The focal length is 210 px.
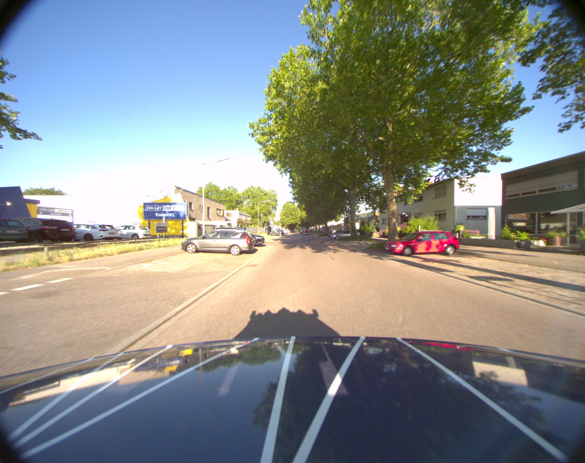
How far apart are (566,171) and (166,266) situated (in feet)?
87.8

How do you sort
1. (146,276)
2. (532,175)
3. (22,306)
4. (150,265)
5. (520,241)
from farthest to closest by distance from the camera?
1. (532,175)
2. (520,241)
3. (150,265)
4. (146,276)
5. (22,306)

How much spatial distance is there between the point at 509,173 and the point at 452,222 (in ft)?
27.4

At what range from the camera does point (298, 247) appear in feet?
58.5

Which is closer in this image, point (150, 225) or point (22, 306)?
point (22, 306)

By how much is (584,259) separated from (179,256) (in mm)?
20124

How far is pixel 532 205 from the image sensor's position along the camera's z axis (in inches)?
673

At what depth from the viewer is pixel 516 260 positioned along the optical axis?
962 centimetres

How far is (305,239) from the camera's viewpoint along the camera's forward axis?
28.9 m

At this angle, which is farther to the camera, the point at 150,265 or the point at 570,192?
the point at 570,192

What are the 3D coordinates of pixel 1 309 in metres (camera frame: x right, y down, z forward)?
(-6.11, 1.57, 4.29)

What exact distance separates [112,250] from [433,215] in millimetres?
35441

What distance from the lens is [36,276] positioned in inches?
266

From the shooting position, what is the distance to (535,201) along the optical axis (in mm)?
16864

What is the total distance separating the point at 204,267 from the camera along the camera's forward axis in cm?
917

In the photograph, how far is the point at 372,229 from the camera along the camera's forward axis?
4046 cm

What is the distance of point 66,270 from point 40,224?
8.75 m

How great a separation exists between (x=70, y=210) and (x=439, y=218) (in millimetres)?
50346

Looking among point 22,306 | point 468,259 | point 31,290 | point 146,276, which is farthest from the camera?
point 468,259

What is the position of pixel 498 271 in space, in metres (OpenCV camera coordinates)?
(7.71, 1.40, 7.72)

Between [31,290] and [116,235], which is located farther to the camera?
[116,235]

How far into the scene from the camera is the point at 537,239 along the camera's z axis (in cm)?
1412

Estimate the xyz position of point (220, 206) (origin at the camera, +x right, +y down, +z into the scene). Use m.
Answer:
(-17.43, -6.48, 48.88)
